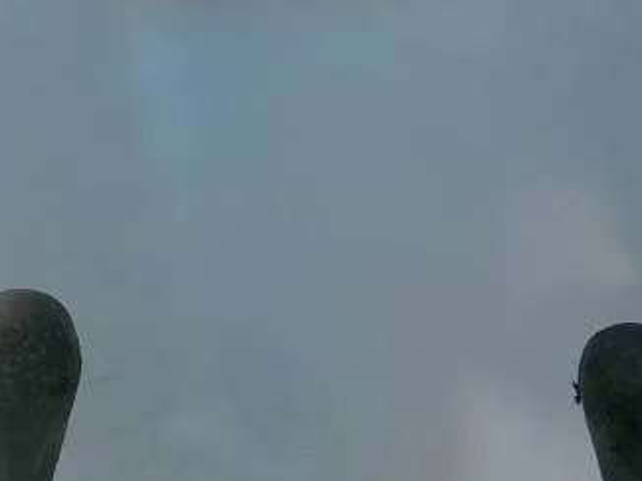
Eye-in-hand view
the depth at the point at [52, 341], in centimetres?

8.7

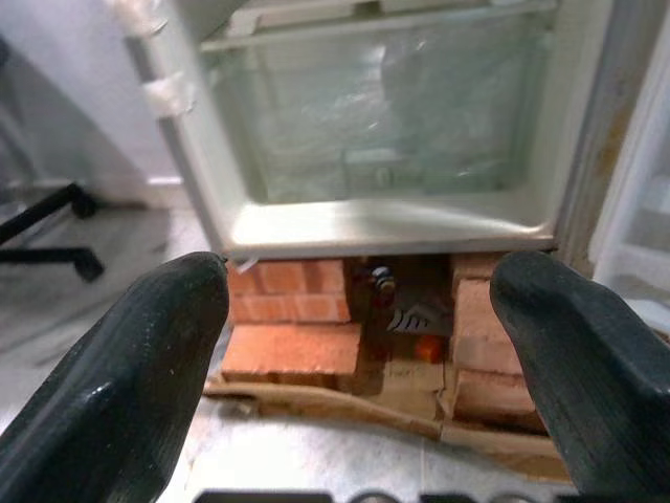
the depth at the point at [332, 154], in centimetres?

56.7

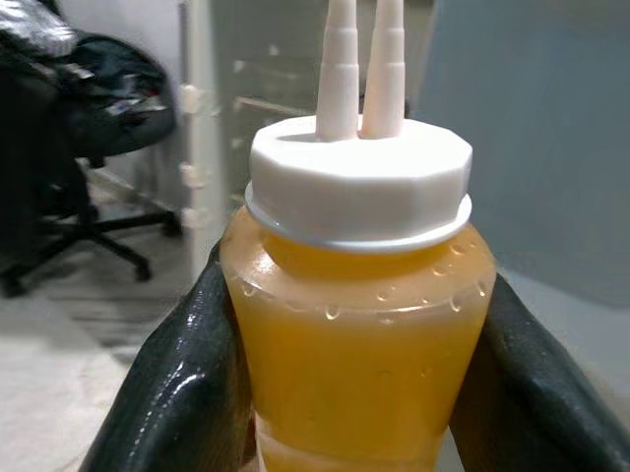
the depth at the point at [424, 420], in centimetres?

6.3

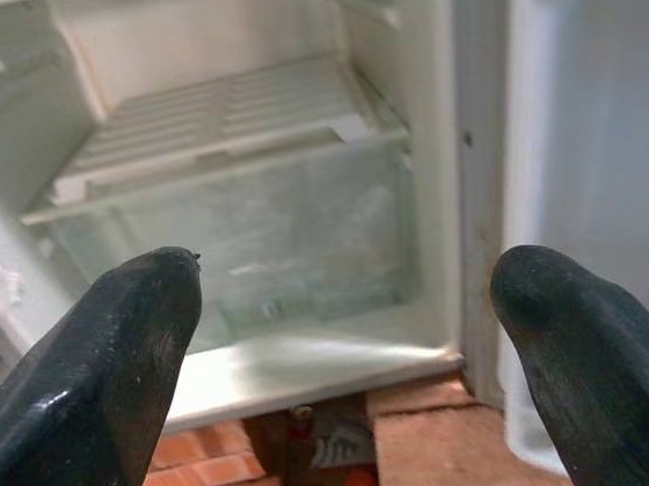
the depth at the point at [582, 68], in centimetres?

21.4

